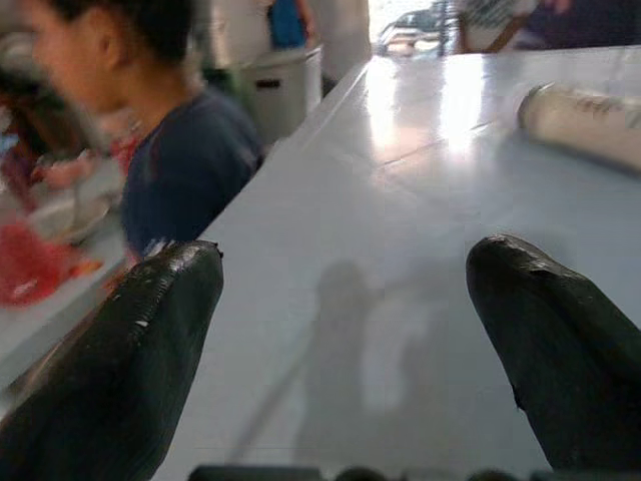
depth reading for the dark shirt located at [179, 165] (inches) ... 18.3
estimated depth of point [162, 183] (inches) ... 17.9
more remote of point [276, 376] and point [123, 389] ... point [276, 376]
